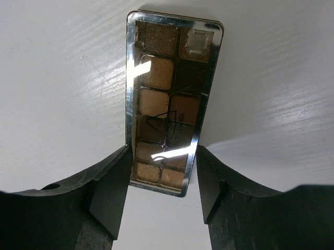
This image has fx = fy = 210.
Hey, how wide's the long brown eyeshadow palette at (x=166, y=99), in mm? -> Approx. 50 millimeters.
